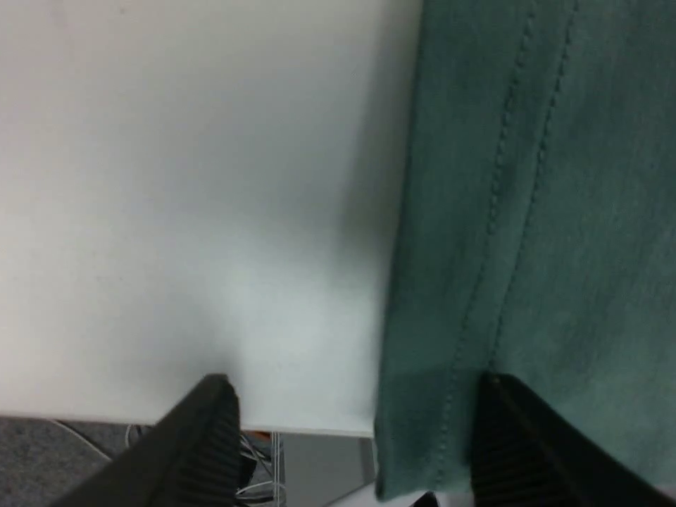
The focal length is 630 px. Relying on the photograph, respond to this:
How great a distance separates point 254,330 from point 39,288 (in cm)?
3.7

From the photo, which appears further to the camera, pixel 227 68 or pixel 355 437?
pixel 355 437

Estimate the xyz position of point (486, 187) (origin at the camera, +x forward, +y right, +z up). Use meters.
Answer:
(0.100, 0.023, 0.010)

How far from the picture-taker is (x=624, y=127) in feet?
0.314

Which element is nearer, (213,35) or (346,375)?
(213,35)

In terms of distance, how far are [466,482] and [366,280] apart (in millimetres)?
48

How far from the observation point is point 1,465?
118.9 cm

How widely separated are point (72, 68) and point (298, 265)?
4.5 centimetres

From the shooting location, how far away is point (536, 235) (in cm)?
10.2

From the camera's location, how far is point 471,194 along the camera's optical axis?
101mm

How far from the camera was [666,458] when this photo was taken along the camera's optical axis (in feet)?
0.417

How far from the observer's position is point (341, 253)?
0.107m

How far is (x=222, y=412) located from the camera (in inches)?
3.91

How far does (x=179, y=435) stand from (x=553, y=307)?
64 mm

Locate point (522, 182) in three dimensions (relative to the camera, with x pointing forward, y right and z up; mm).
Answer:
(100, 29, 11)

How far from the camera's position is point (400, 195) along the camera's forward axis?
0.102 meters

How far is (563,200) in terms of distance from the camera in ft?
0.330

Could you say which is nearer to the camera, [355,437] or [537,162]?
[537,162]

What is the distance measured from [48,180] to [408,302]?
0.201 feet

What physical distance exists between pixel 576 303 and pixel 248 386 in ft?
0.199

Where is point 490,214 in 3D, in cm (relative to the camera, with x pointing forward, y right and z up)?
(10.2, 2.4, 0.6)
